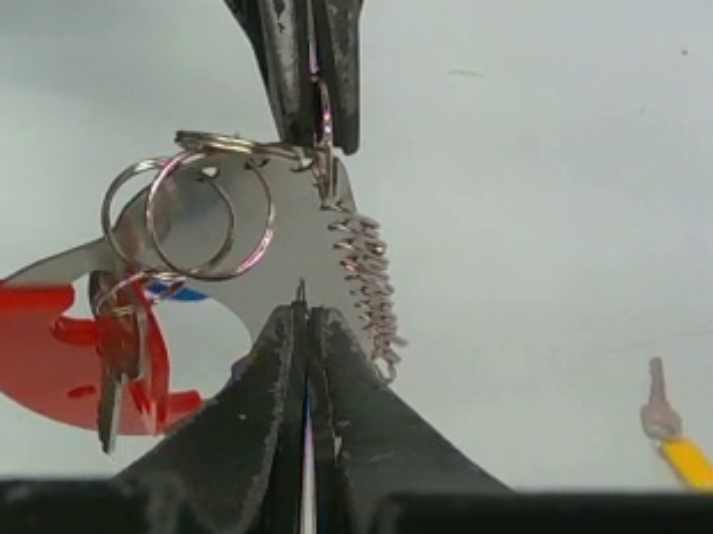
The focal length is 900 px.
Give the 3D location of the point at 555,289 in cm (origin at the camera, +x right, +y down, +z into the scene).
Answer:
(11.8, 1.3, 54.1)

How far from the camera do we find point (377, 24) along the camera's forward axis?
586mm

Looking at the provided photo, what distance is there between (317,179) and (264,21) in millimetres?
29

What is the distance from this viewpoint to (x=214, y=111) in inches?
19.81

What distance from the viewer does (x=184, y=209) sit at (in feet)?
0.517

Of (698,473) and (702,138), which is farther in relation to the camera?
(702,138)

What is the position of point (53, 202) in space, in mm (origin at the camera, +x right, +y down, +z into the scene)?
(-151, -32, 440)

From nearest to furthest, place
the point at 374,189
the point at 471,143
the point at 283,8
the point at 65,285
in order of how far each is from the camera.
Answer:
the point at 283,8 < the point at 65,285 < the point at 374,189 < the point at 471,143

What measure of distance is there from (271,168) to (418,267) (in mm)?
358

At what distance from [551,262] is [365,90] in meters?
0.155

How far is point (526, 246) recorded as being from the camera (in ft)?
1.799

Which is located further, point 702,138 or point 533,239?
point 702,138

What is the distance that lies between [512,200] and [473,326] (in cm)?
9.8

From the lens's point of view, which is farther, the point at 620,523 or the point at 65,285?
the point at 65,285

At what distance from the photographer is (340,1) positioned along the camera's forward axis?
147 millimetres

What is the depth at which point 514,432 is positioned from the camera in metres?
0.485

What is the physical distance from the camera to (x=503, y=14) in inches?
25.22

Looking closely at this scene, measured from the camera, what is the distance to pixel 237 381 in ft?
0.355

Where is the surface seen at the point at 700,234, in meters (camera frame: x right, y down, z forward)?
(0.231, -0.022, 0.614)

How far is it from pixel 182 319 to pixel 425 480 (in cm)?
37.0

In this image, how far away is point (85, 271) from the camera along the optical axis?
0.546ft

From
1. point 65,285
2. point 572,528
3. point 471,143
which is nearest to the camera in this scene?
point 572,528

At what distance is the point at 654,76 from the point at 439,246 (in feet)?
0.877
